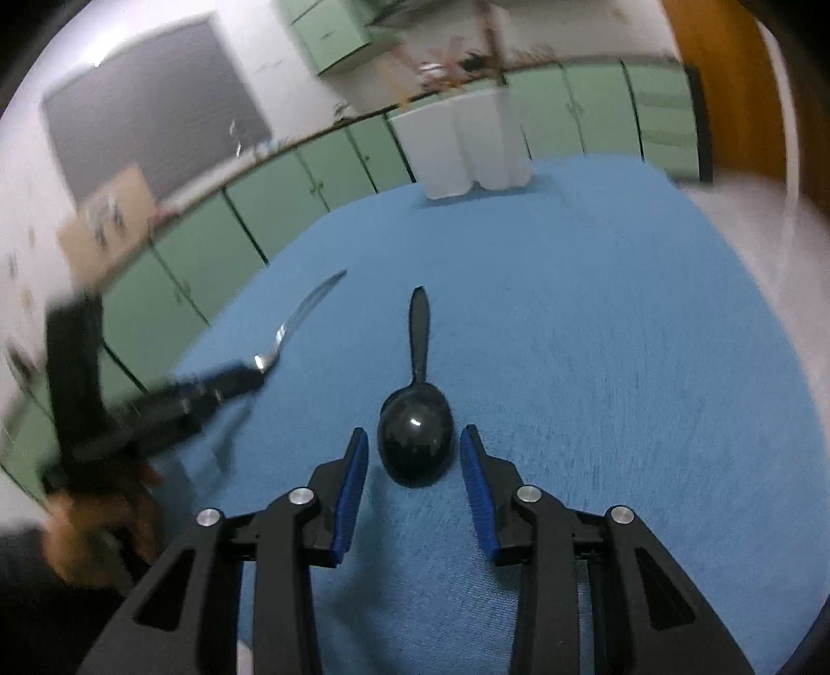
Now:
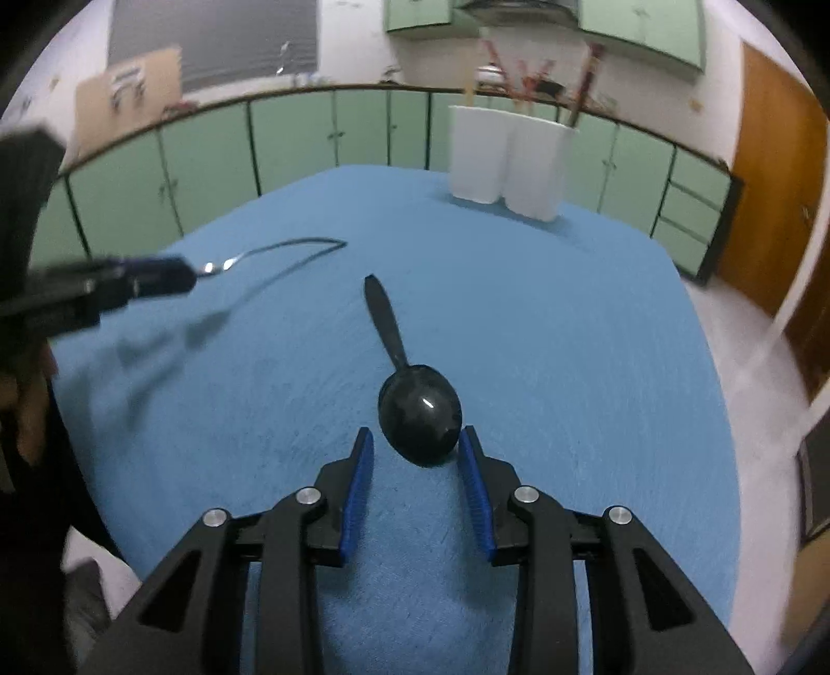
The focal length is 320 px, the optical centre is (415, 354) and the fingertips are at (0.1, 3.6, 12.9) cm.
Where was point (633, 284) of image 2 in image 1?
[624, 207]
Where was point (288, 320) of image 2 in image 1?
[310, 363]
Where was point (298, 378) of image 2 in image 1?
[327, 413]
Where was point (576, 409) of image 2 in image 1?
[595, 351]
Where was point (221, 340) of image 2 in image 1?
[265, 400]
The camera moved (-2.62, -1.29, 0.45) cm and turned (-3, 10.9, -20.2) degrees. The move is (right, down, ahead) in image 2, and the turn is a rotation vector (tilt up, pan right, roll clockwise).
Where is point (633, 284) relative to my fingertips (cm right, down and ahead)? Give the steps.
In image 1: (624, 207)
Lens distortion: too large to triangulate
Depth: about 25.3 cm
Right of the camera: about 21.3 cm
Down from the camera: about -6.8 cm
From the fingertips = (right, down, depth) - fingertips = (21.3, -6.8, 25.3) - (0.1, 3.6, 12.9) = (21.2, -10.4, 12.4) cm
If I closed now, would that point be between the fingertips? no
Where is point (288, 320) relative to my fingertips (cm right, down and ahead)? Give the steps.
In image 1: (310, 363)
Lens distortion: too large to triangulate
Depth: about 19.8 cm
Right of the camera: about -8.4 cm
Down from the camera: about -2.2 cm
From the fingertips = (right, down, depth) - fingertips = (-8.4, -2.2, 19.8) - (0.1, 3.6, 12.9) = (-8.5, -5.8, 6.9) cm
If I closed now, would that point be between the fingertips? no
